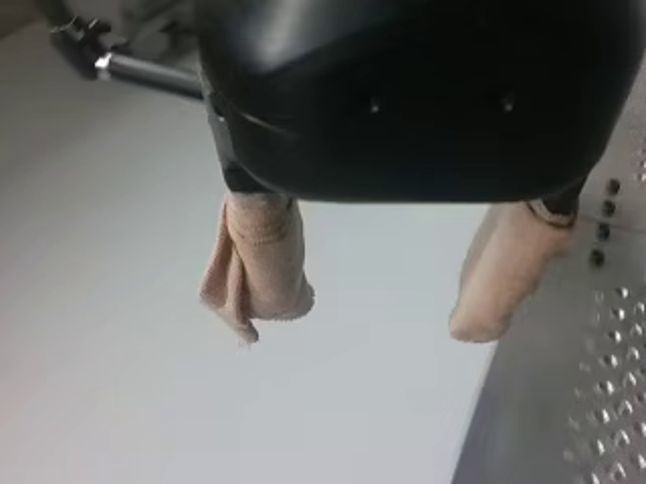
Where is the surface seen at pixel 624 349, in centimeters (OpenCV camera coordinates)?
(17.7, 6.3, 35.1)

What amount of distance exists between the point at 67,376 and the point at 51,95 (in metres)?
1.188

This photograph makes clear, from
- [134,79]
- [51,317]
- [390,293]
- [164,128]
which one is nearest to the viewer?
[134,79]

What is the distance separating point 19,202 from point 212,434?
91.6 cm

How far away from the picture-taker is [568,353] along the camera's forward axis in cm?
35.1

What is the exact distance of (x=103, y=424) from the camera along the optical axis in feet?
3.590

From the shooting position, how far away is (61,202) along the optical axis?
1.611 m

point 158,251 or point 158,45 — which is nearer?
point 158,251

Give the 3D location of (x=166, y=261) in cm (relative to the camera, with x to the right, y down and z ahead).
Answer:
(-35.6, 4.4, 141.9)

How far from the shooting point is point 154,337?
1.246 meters

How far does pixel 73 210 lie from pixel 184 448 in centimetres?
79.3

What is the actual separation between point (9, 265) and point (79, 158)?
435 millimetres

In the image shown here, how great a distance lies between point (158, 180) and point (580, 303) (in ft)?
4.722

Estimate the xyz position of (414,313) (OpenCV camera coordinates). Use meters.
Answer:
(0.138, 0.108, 0.912)

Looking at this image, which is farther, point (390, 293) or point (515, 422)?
point (390, 293)

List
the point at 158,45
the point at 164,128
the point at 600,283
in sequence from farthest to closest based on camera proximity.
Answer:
the point at 158,45
the point at 164,128
the point at 600,283

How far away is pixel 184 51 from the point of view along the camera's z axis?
221.5cm

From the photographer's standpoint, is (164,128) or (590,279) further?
(164,128)

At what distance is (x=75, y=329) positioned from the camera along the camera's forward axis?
1277mm

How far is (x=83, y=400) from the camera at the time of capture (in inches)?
44.92

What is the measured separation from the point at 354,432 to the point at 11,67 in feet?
6.549

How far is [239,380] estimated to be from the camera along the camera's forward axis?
1.129 metres

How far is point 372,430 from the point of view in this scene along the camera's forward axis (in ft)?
2.524
